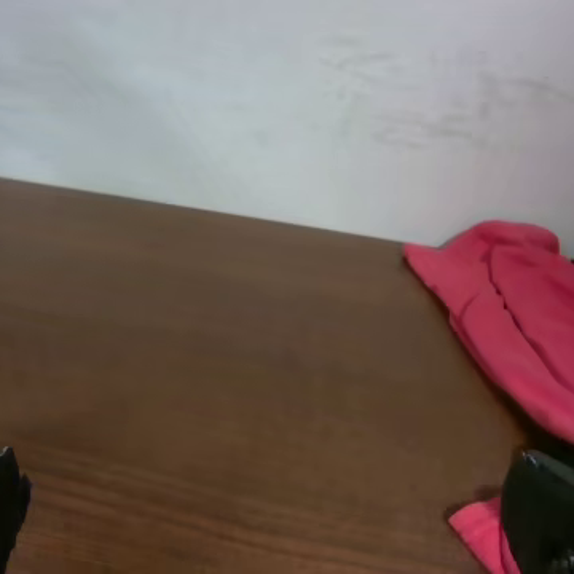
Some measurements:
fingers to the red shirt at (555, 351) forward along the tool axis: 29 cm
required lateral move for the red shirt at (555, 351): right
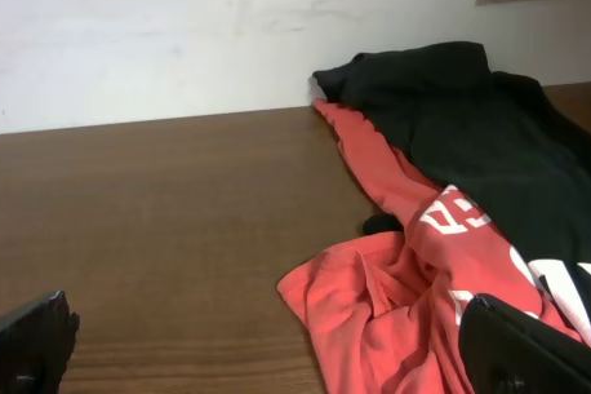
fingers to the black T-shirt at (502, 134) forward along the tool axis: 36 cm
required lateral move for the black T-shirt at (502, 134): right
